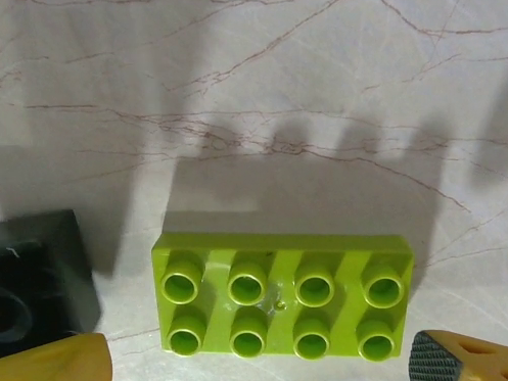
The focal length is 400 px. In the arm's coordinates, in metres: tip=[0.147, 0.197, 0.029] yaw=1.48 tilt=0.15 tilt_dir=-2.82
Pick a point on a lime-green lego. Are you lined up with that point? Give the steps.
Lime-green lego: pixel (249, 295)
Spot straight below the gripper: (263, 332)
Error right in the image ~ -0.004 m
Error up in the image ~ 0.011 m
Image right, in the arm's axes = (cos(yaw), sin(yaw)) = (cos(1.48), sin(1.48)) = (0.091, 0.996)
Image up, in the arm's axes = (-sin(yaw), cos(yaw)) = (-0.996, 0.091)
Move = error right * image right + error up * image up = -0.004 * (0.091, 0.996) + 0.011 * (-0.996, 0.091) = (-0.011, -0.003) m
Target = tip + move = (0.147, 0.197) + (-0.011, -0.003) = (0.136, 0.194) m
Distance to move = sqrt((-0.011)**2 + (-0.003)**2) = 0.011 m
Lined up (within 0.02 m)? 0.011 < 0.02, so yes
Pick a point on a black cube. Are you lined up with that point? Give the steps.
Black cube: pixel (12, 285)
Spot straight below the gripper: (263, 332)
Error right in the image ~ -0.056 m
Error up in the image ~ 0.018 m
Image right, in the arm's axes = (cos(yaw), sin(yaw)) = (cos(1.48), sin(1.48)) = (0.091, 0.996)
Image up, in the arm's axes = (-sin(yaw), cos(yaw)) = (-0.996, 0.091)
Move = error right * image right + error up * image up = -0.056 * (0.091, 0.996) + 0.018 * (-0.996, 0.091) = (-0.023, -0.054) m
Target = tip + move = (0.147, 0.197) + (-0.023, -0.054) = (0.124, 0.143) m
Distance to move = sqrt((-0.023)**2 + (-0.054)**2) = 0.059 m
Lined up (within 0.02 m)? 0.059 >= 0.02, so no
